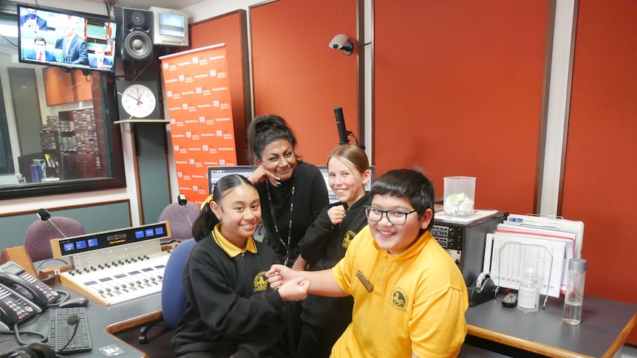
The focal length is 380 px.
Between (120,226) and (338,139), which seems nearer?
(338,139)

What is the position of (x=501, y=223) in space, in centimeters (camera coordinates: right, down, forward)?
(99, 24, 206)

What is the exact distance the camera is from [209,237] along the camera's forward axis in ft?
5.43

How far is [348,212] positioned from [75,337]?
120 cm

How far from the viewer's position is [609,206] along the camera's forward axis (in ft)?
7.25

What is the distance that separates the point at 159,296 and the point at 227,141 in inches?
96.2

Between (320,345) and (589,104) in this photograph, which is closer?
(320,345)

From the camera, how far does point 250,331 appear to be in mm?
1581

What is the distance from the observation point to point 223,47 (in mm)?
3900

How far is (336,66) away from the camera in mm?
3408

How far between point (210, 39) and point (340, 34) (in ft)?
6.34

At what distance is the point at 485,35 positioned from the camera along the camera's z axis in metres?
2.57

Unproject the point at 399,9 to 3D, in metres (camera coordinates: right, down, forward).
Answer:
(0.62, -1.31, 2.94)

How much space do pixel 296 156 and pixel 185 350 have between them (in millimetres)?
1142

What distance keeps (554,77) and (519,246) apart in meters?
1.24

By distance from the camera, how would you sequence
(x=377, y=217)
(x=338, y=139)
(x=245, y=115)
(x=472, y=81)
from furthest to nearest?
(x=245, y=115) → (x=338, y=139) → (x=472, y=81) → (x=377, y=217)

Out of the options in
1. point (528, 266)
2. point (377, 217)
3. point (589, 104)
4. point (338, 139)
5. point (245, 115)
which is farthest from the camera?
point (245, 115)

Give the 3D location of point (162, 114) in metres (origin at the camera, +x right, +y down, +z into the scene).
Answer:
(-2.07, -0.85, 5.04)

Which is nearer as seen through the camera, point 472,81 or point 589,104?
point 589,104

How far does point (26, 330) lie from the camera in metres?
1.52

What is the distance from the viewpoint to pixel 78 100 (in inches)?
179

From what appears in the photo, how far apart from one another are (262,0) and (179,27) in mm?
1285

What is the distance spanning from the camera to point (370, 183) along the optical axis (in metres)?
2.82
